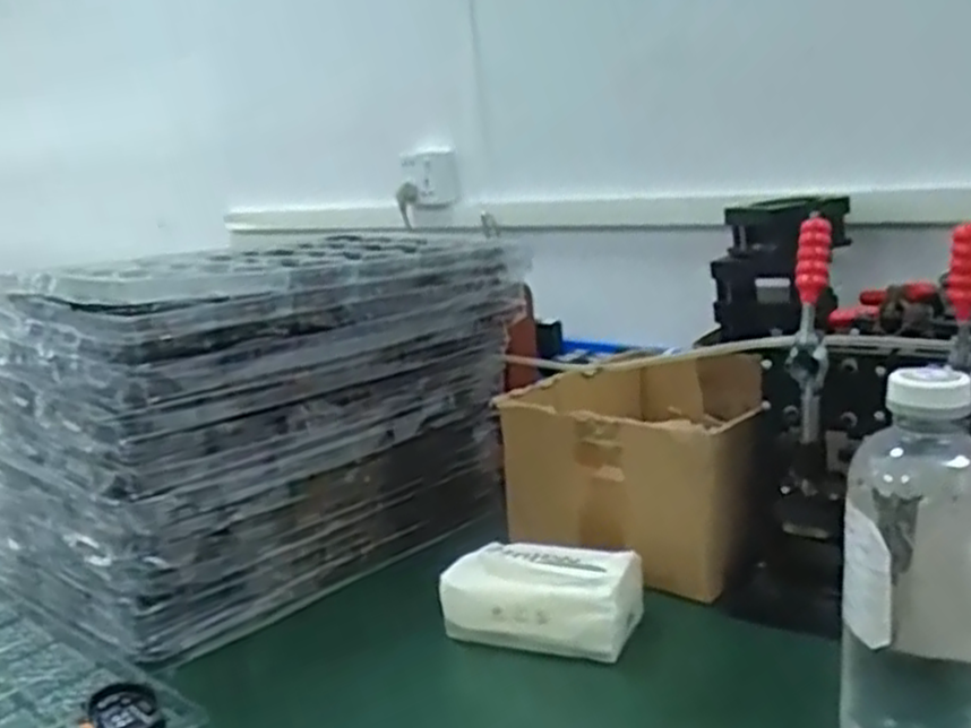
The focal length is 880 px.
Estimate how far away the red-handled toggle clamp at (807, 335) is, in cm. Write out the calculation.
Edges: (813, 213), (804, 444)
Real size: about 17.1 cm
Apparent size = sqrt((813 - 804)^2 + (444 - 213)^2) = 231 px
Depth = focal length * real size / apparent size = 880 * 17.1 / 231 = 65.1 cm
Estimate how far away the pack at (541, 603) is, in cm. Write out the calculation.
Edges: (438, 592), (643, 607)
Real size: about 16.3 cm
Apparent size = sqrt((643 - 438)^2 + (607 - 592)^2) = 206 px
Depth = focal length * real size / apparent size = 880 * 16.3 / 206 = 69.6 cm
